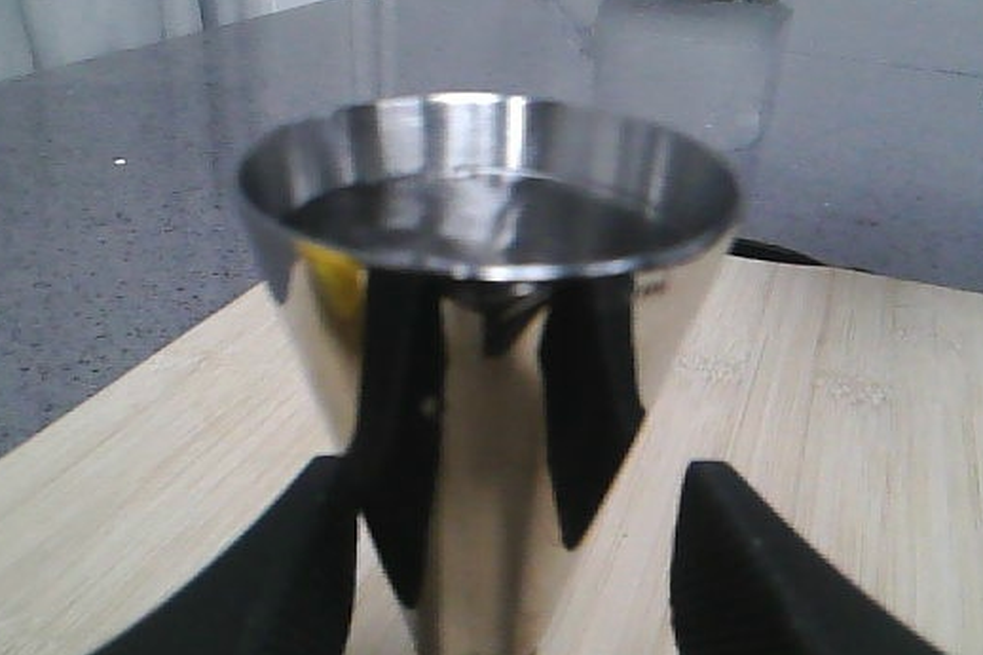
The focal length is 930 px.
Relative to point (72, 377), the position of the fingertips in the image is lower.
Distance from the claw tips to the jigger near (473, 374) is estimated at 5cm.
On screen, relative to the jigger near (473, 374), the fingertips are lower.
